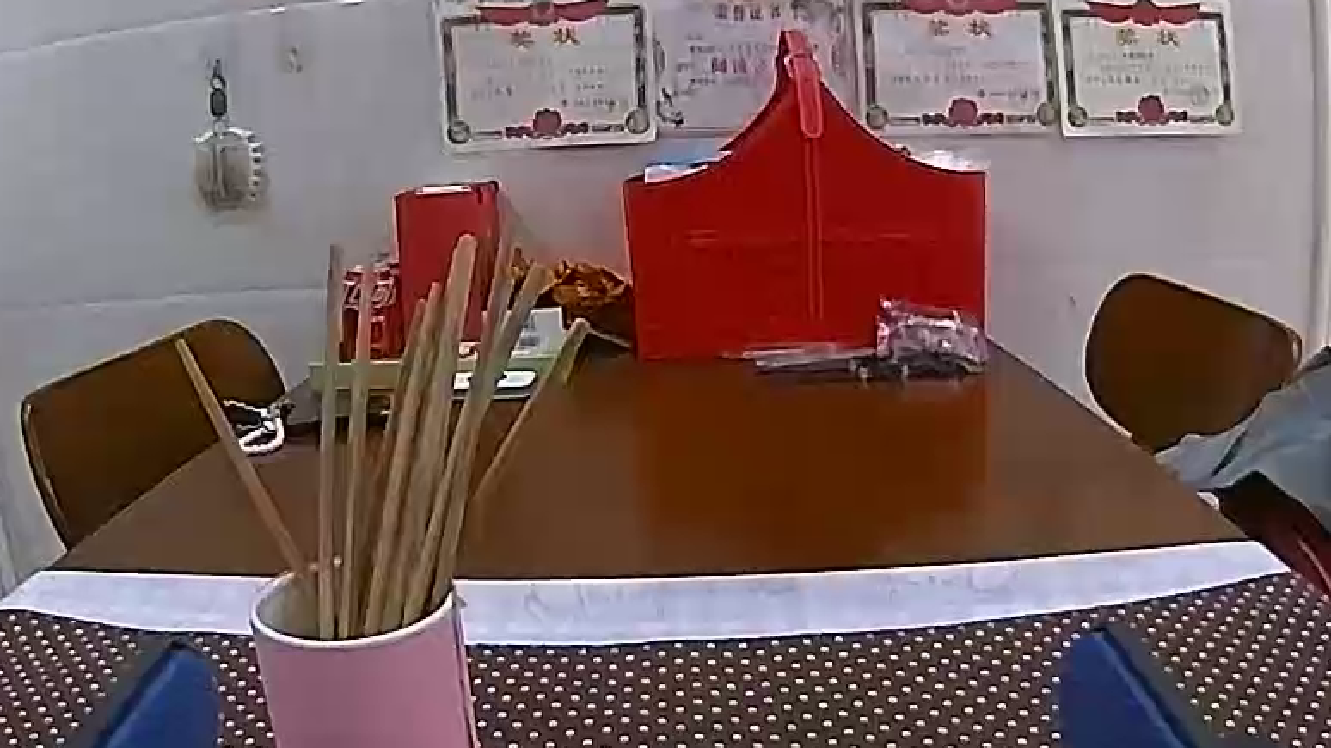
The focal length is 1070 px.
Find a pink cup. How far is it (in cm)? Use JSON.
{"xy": [370, 719], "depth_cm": 35.9}
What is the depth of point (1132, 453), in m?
0.811
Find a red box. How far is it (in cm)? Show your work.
Pixel: (809, 229)
Edges: (624, 203), (984, 178)
Apparent span = √((984 - 624)² + (203 - 178)²) = 361 px
Actual span ≈ 42.3 cm
Distance from the camera = focal length · actual span / apparent span = 1070 · 42.3 / 361 = 125.4 cm
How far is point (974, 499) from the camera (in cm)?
73.5
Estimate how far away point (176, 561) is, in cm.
66.5
